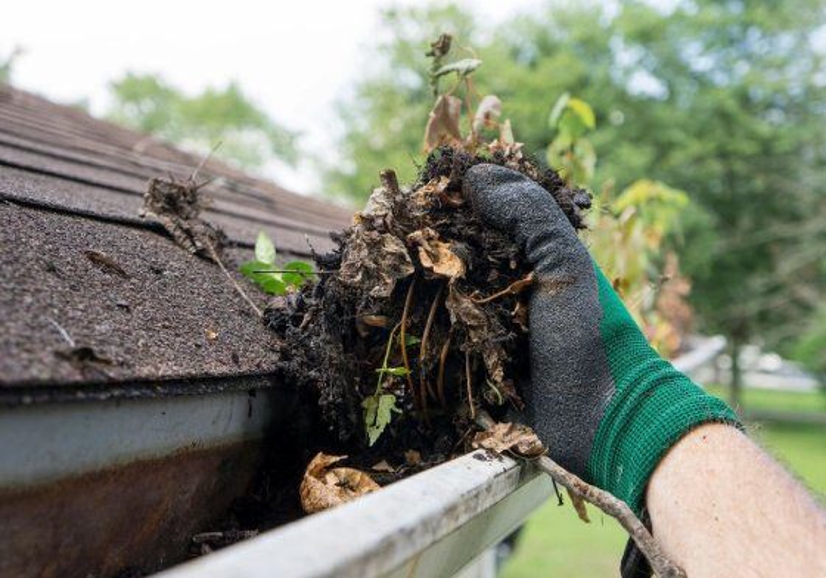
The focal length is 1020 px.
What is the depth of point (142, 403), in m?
0.40
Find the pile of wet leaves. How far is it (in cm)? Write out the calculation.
Location: (415, 317)
Edges: (350, 462), (503, 146)
Size in the image = sqrt((503 - 350)^2 + (462 - 146)^2) = 351 px
True size: about 17.0 cm
Depth = focal length * true size / size in the image = 1020 * 17.0 / 351 = 49.4 cm
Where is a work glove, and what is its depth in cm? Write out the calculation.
Location: (587, 350)
Edges: (496, 167), (640, 509)
Size in the image = sqrt((640 - 496)^2 + (509 - 167)^2) = 371 px
True size: about 18.0 cm
Depth = focal length * true size / size in the image = 1020 * 18.0 / 371 = 49.5 cm
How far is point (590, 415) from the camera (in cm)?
49.1
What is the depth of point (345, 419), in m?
0.49
